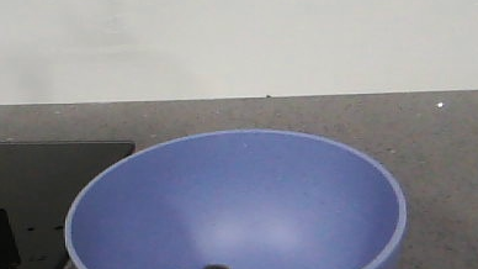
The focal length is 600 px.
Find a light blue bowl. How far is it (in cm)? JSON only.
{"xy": [301, 212], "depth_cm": 33.0}
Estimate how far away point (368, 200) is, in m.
0.287
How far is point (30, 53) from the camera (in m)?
0.598
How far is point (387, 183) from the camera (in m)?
0.272
